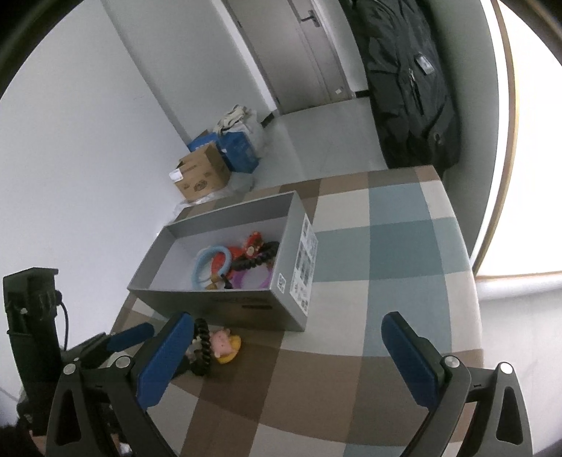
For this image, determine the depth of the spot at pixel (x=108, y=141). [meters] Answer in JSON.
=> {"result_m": 0.826}
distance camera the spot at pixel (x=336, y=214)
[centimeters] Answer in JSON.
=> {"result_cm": 24.2}
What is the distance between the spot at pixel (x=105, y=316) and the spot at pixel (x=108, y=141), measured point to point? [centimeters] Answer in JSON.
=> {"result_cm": 84.8}
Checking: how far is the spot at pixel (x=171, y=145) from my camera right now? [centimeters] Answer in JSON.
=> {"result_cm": 119.0}
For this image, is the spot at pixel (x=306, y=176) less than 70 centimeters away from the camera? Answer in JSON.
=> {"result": false}
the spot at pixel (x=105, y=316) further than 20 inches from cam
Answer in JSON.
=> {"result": true}
